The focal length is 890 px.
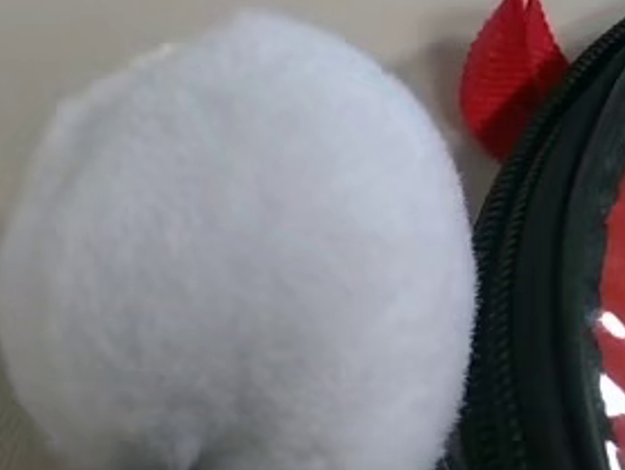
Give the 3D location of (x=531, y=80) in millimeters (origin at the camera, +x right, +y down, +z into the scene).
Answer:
(36, -25, 157)

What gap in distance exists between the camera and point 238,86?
6.7 cm

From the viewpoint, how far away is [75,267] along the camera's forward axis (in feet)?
0.21

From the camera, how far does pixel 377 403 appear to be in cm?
6.4

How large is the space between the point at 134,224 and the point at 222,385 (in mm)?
13

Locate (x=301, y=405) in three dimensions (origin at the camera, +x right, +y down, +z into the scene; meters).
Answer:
(-0.001, 0.012, 0.063)

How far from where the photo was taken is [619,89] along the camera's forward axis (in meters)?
0.14

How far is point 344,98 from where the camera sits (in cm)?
6.9

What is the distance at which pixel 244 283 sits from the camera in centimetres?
6.4

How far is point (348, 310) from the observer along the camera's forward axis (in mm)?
64

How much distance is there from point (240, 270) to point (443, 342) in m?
0.02

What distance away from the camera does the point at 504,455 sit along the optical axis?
11.2cm

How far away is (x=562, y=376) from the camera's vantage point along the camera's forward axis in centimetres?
11.4

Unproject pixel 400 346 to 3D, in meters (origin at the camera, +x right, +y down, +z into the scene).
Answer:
(0.006, 0.008, 0.065)
